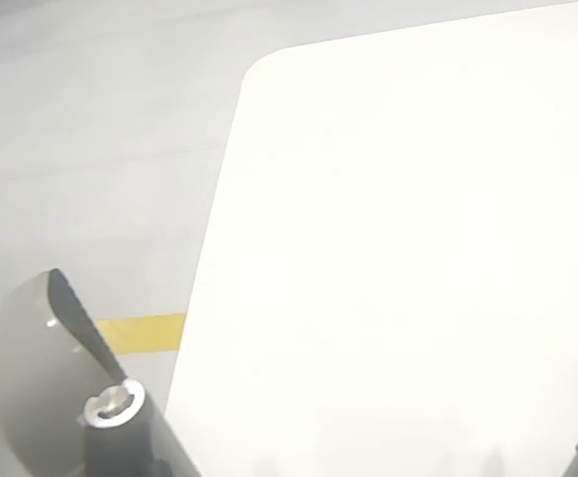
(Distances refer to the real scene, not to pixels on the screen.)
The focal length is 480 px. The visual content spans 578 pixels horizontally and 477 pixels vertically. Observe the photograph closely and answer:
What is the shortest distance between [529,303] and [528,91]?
22.7 cm

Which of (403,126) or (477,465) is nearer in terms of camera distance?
(477,465)

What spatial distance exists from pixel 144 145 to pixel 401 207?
154.4cm

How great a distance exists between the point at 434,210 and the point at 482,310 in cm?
9.7

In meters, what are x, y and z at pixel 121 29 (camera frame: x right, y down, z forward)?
(-0.788, -0.992, 2.482)

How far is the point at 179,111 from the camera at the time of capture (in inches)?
73.06

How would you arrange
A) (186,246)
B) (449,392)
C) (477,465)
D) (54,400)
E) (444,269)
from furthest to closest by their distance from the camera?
(186,246), (444,269), (449,392), (477,465), (54,400)

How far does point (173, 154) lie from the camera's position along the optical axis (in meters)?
1.691

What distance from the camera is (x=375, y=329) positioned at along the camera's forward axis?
31.2cm

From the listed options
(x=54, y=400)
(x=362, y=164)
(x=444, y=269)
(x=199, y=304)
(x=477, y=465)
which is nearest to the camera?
(x=54, y=400)

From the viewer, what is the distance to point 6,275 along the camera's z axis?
156.2 cm

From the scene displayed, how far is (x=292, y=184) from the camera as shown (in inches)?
16.88

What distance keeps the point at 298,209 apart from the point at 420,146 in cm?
12.0

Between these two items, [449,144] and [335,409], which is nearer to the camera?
[335,409]

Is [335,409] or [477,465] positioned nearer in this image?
[477,465]

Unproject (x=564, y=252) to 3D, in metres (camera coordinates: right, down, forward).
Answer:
(0.190, 0.008, 0.301)

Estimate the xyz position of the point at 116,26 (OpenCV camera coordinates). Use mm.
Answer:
(-821, -1017, 2514)

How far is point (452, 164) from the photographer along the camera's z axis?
0.385 metres

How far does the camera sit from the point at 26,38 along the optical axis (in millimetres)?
2751

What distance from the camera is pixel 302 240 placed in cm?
38.3

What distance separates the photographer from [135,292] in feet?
4.423

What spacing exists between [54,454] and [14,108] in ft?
8.215

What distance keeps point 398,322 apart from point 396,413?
6.3 centimetres
